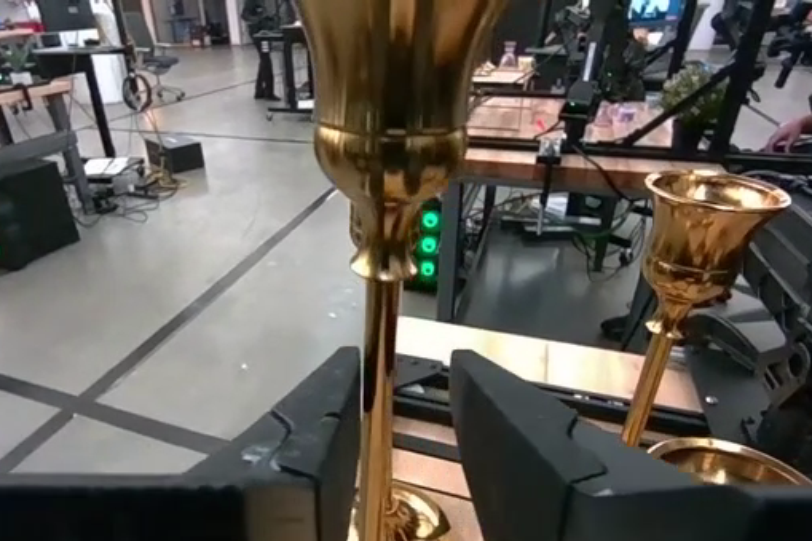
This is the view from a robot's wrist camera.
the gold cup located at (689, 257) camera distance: 127 mm
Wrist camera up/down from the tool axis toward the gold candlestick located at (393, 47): up
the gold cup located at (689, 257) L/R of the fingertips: right
